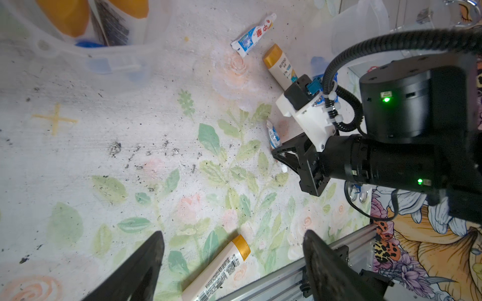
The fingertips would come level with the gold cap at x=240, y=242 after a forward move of 12.4 cm.
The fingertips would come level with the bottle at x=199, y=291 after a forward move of 6.7 cm.
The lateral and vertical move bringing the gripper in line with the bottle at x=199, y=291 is 5.2 cm left and 20.0 cm down.
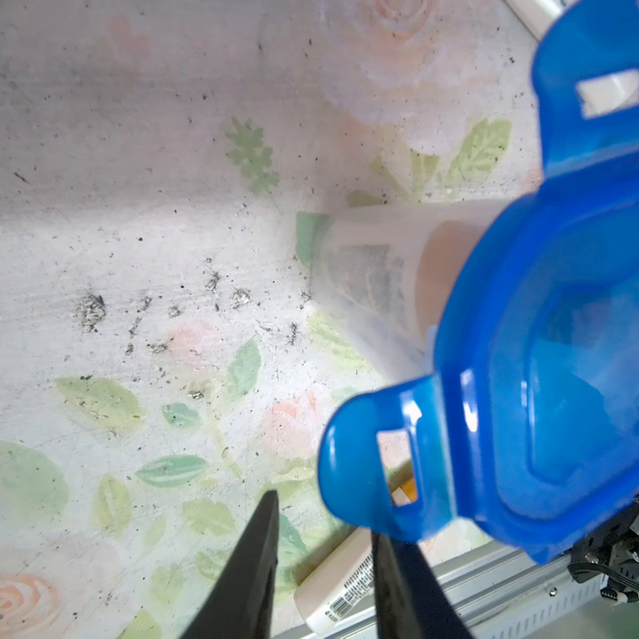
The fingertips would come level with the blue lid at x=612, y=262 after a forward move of 0.9 cm.
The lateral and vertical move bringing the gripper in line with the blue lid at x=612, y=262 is 5.9 cm right and 6.2 cm up.
